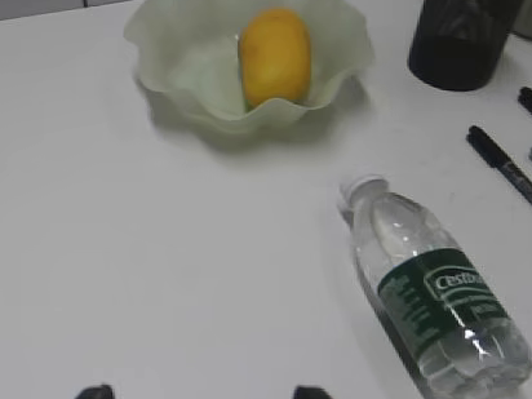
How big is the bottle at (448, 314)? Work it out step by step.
Real size ≈ 16.4 cm
Endpoints: (370, 176), (494, 396)
Size in pixels = √((494 − 370)² + (396 − 176)²) = 253 px
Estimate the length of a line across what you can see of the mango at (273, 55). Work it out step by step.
Real size ≈ 5.9 cm
Endpoints: (239, 60), (309, 51)
Size in pixels = √((309 − 239)² + (60 − 51)²) = 71 px
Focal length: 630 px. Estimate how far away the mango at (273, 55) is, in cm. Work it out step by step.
Depth = focal length × real size / size in pixels = 630 × 5.9 / 71 = 52.4 cm
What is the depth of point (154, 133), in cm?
53.4
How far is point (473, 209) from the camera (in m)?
0.48
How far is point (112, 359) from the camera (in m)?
0.40
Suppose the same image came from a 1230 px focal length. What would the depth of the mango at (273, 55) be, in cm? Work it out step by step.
Depth = focal length × real size / size in pixels = 1230 × 5.9 / 71 = 102.2 cm
